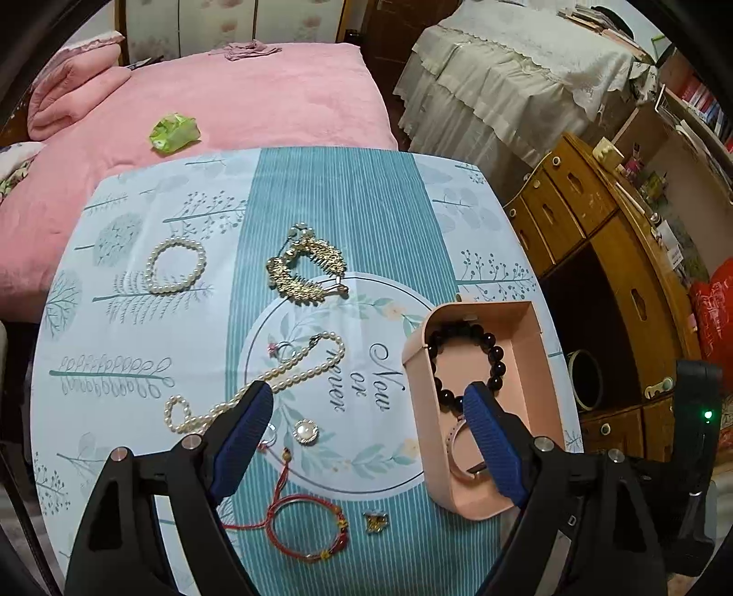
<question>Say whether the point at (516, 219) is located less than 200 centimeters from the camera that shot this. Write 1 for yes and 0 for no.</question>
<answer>1</answer>
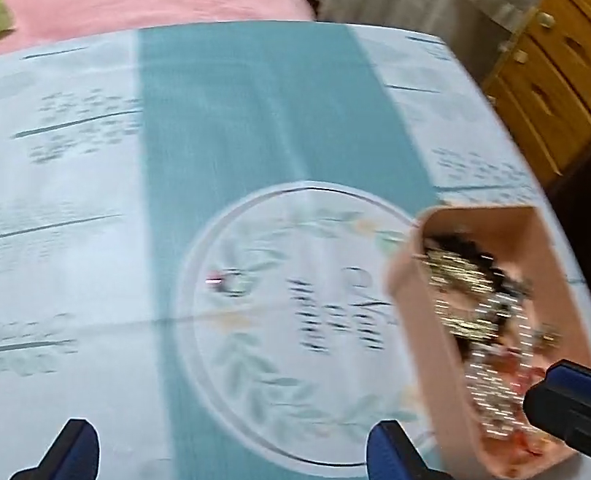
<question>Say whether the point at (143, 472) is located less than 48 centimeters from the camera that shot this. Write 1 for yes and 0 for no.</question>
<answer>1</answer>
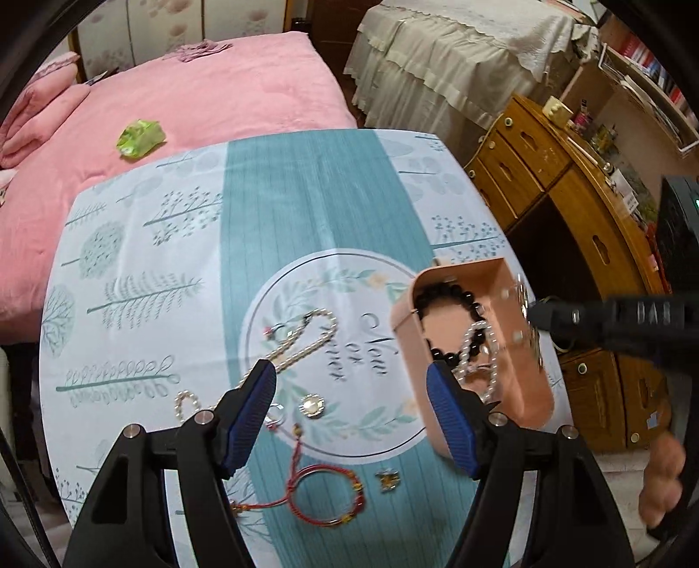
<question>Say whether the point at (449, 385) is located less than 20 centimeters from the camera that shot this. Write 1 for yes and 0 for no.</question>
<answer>1</answer>
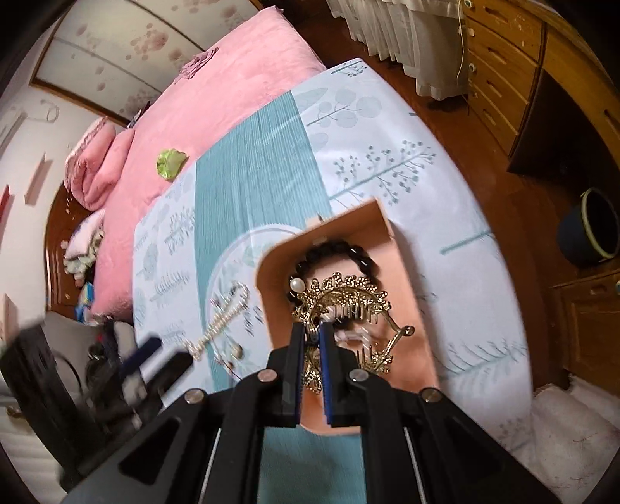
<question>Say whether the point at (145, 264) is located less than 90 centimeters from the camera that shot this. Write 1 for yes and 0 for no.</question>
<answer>1</answer>
